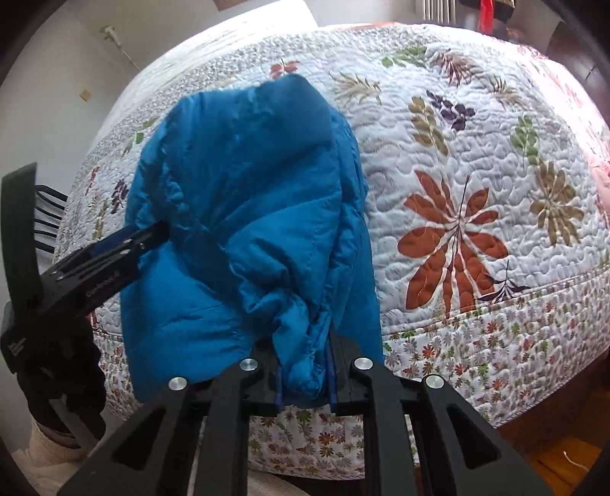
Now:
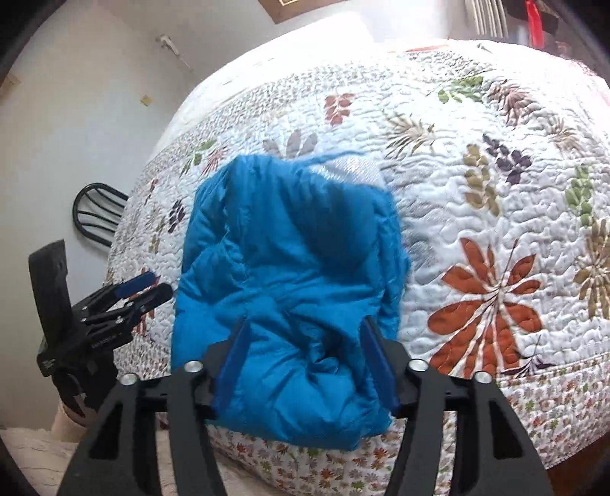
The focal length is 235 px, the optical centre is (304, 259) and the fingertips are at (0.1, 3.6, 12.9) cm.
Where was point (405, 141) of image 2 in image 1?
[352, 94]
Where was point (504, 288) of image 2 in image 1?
[464, 219]
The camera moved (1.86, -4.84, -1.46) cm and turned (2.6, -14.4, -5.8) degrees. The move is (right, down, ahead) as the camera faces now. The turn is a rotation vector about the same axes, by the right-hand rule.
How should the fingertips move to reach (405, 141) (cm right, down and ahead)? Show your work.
In image 1: (352, 94)
Lens distortion: too large to triangulate
Estimated depth ≈ 24.4 cm
Right of the camera ≈ 12.5 cm
Down from the camera ≈ -14.6 cm
From the fingertips = (right, down, depth) − fingertips = (12.5, -14.6, 24.4) − (0.1, 3.6, 12.9) = (12.4, -18.2, 11.5) cm
Between the fingers? no
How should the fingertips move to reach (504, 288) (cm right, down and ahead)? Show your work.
In image 1: (464, 219)
Lens distortion: too large to triangulate
Estimated depth ≈ 18.7 cm
Right of the camera ≈ 22.1 cm
Down from the camera ≈ 3.2 cm
From the fingertips = (right, down, depth) − fingertips = (22.1, 3.2, 18.7) − (0.1, 3.6, 12.9) = (22.0, -0.4, 5.8) cm
Between the fingers? no
